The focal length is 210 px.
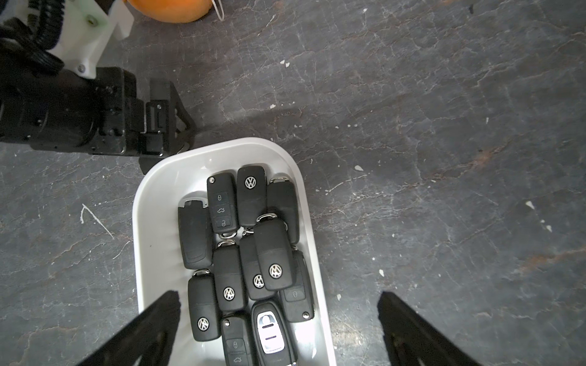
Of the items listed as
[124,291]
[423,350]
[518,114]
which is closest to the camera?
[423,350]

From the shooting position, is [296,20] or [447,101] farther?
[296,20]

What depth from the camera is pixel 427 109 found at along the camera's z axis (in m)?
0.222

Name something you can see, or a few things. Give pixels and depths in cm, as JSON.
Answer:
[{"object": "box", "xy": [152, 202], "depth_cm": 21.0}]

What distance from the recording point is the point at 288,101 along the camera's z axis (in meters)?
0.248

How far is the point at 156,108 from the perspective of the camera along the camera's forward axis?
0.188 metres

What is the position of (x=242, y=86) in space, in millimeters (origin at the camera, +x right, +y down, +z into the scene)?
(-50, -114, 259)

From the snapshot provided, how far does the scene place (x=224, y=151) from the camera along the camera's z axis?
196 mm

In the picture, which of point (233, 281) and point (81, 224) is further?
point (81, 224)

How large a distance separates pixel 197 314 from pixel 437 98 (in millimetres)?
341

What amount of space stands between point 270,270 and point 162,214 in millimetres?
128

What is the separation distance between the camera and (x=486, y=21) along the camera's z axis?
0.722 feet

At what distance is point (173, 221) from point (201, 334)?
0.119 m

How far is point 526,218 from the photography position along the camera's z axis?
198 millimetres

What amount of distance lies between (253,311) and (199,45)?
0.316 m

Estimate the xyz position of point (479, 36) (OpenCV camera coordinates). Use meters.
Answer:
(0.212, -0.146, 0.220)

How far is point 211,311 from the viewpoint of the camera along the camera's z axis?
8.80 inches

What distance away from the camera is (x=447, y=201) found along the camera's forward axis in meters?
0.210
